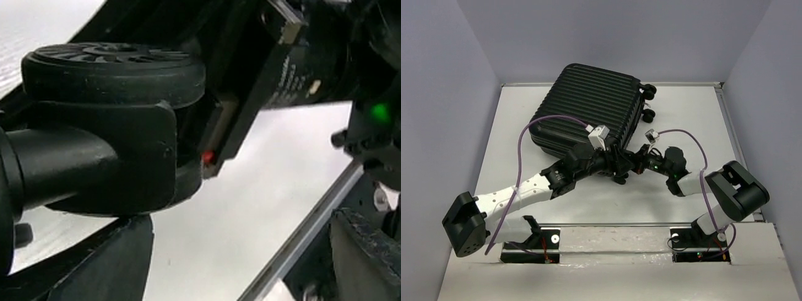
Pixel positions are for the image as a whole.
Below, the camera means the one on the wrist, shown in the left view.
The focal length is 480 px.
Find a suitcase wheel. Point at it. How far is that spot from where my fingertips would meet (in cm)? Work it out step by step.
Where the fingertips would meet: pixel (238, 215), depth ≈ 14.9 cm
Suitcase wheel: pixel (113, 73), depth ≈ 12.1 cm
Ahead = object depth - fingertip depth = 12.1 - 14.9 = -2.8 cm
Right of the fingertips ≈ -3.1 cm
Down from the fingertips ≈ -3.9 cm
Straight-line distance = √(ahead² + right² + down²) = √((-2.8)² + (-3.1)² + (-3.9)²) = 5.7 cm
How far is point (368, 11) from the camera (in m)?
0.219
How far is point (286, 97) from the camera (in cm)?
21.6
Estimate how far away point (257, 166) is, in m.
0.445
